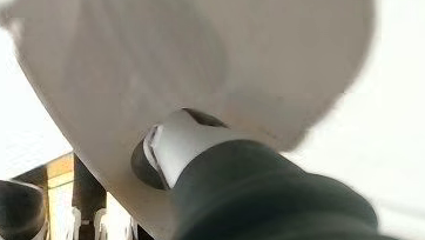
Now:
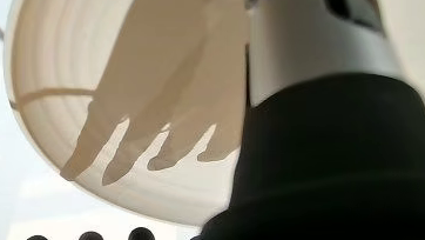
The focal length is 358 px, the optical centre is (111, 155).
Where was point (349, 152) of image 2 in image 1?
on the gripper
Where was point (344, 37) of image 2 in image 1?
moved
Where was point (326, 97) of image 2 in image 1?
on the gripper
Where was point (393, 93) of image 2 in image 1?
on the gripper
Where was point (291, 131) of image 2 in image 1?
on the gripper
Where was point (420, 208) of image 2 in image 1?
on the gripper
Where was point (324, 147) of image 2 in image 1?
on the gripper
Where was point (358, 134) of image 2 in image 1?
on the gripper
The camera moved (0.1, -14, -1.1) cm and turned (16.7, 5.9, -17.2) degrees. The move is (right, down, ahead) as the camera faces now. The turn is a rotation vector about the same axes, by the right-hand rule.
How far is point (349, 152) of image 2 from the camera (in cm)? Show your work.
Same point in image 1: it moves with the camera, so can't triangulate
Depth ~ 4.9 cm
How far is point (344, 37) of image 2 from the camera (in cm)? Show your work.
Same point in image 1: it moved, so can't triangulate
Depth ~ 5.9 cm
